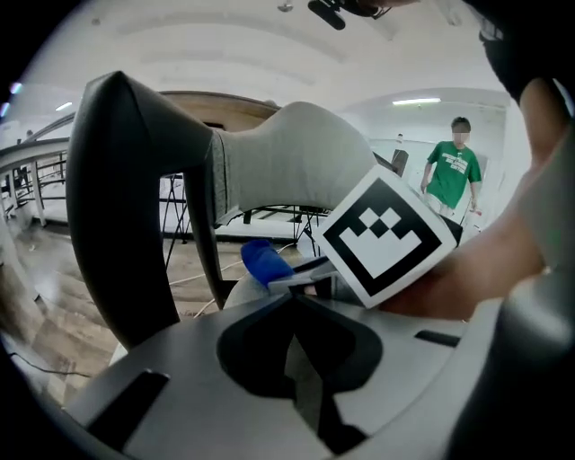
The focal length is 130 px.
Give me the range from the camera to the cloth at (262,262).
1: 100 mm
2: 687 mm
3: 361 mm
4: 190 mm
4: 190 mm
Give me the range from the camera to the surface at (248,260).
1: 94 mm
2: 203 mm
2: 203 mm
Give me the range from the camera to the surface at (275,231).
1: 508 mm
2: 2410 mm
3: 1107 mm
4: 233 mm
3: 1107 mm
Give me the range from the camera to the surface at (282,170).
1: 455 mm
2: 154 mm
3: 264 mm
3: 264 mm
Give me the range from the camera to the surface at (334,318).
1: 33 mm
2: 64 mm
2: 64 mm
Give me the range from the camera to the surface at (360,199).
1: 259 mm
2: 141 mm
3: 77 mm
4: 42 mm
3: 77 mm
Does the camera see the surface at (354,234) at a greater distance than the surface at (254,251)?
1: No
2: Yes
1: No
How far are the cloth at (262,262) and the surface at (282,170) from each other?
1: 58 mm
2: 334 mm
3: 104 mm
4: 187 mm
4: 187 mm
